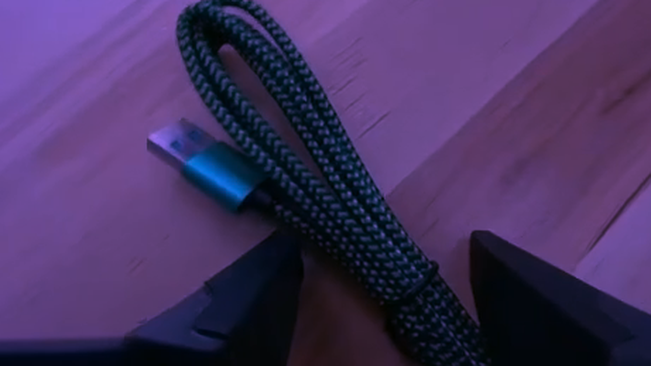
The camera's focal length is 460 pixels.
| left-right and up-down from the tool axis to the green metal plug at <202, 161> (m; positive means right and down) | (-0.042, -0.025) |
